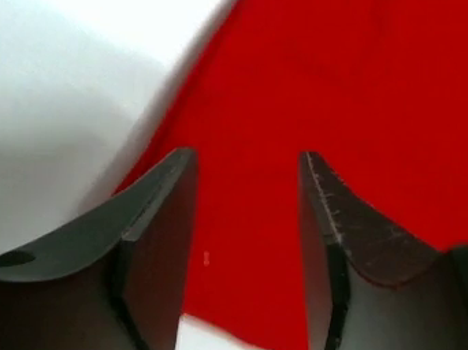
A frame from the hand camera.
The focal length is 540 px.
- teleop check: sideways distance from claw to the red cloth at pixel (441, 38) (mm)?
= right by 98
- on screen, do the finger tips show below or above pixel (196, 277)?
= above
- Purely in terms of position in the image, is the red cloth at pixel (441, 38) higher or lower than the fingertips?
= higher
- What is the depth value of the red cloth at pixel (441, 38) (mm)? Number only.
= 283
